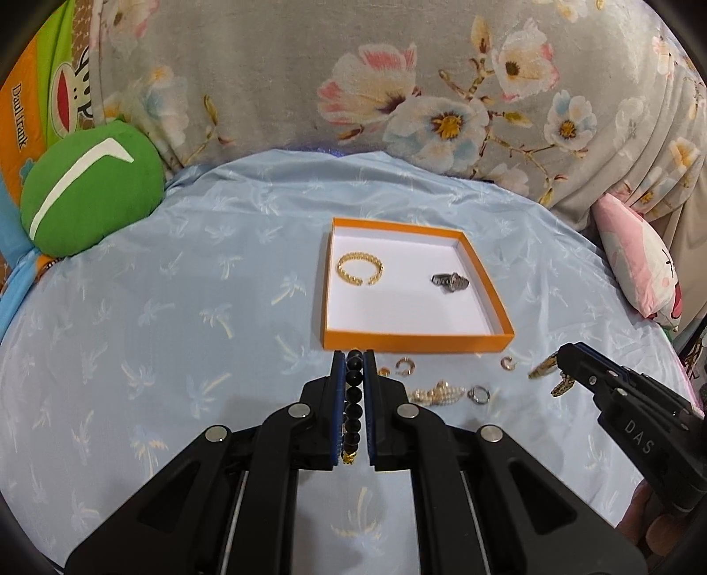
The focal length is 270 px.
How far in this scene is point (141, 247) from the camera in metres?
0.333

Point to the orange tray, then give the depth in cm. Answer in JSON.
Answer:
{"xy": [416, 343], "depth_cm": 25.4}

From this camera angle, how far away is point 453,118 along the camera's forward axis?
0.435 m

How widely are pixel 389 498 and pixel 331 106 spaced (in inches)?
22.44

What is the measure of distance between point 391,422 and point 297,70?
0.525 meters

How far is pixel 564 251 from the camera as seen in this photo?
0.463 meters

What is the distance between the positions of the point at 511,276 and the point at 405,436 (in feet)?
1.254

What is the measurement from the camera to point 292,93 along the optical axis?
0.401m

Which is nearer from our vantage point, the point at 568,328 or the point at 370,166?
the point at 568,328

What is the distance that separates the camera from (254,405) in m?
0.205

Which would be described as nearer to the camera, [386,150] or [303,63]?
[303,63]

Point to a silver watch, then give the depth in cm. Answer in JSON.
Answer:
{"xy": [449, 282], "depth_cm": 34.4}

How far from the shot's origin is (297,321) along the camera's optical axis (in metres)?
0.281

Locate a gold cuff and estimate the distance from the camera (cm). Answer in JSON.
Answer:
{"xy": [359, 269], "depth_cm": 35.3}

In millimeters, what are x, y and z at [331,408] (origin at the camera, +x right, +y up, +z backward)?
(-7, -39, -81)

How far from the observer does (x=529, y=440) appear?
195 millimetres

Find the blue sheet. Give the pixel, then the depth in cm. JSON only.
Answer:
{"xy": [176, 310], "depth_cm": 26.5}

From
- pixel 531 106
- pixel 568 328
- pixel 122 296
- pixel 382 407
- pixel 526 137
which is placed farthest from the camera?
pixel 526 137

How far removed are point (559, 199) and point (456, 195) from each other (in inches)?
13.43

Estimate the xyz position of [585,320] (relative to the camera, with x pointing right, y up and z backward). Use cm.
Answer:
(39.8, -5.6, -33.8)

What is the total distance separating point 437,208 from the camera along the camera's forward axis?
1.502ft
